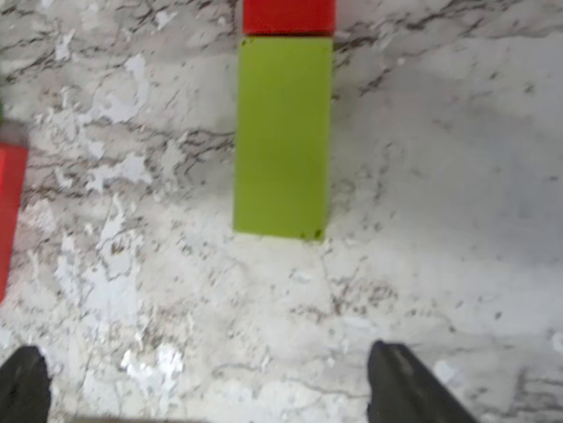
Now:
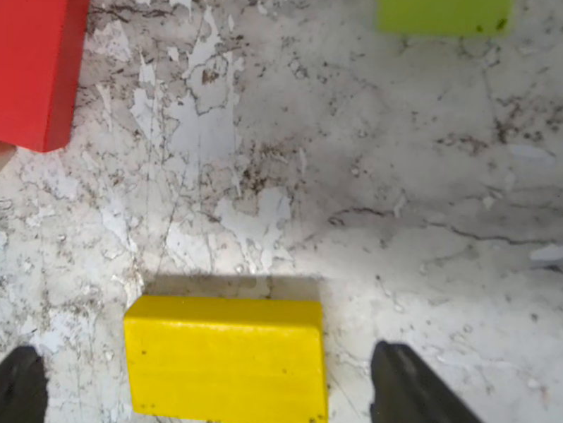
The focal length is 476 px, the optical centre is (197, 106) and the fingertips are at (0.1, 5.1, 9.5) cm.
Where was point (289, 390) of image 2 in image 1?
out of view
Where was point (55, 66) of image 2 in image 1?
out of view
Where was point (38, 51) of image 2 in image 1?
out of view
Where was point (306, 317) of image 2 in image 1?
out of view
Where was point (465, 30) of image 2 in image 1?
[294, 235]
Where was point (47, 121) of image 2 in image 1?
out of view
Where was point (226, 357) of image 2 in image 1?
out of view
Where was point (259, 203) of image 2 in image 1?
[157, 357]
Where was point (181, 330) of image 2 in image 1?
out of view
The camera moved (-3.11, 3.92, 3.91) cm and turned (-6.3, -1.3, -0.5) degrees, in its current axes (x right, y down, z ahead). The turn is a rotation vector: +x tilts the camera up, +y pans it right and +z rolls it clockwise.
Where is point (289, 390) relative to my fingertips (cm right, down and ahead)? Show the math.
In image 1: out of view, so can't triangulate
Depth ≈ 13.6 cm
Right of the camera ≈ 2.6 cm
Down from the camera ≈ 7.6 cm
From the fingertips = (right, down, depth) − fingertips = (2.6, 7.6, 13.6) − (0.1, 5.1, 9.5) = (2.5, 2.5, 4.1) cm
Between the fingers? no
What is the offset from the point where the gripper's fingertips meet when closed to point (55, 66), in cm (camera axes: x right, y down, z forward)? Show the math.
In image 1: out of view, so can't triangulate
Depth ≈ 14.7 cm
Right of the camera = (x − centre x) × depth ÷ focal length = (55 − 197) × 14.7 ÷ 476 = -4.4 cm
Down from the camera = (y − centre y) × depth ÷ focal length = (66 − 106) × 14.7 ÷ 476 = -1.2 cm
From the fingertips = (right, down, depth) − fingertips = (-4.4, -1.2, 14.7) − (0.1, 5.1, 9.5) = (-4.5, -6.3, 5.2) cm
Between the fingers? no
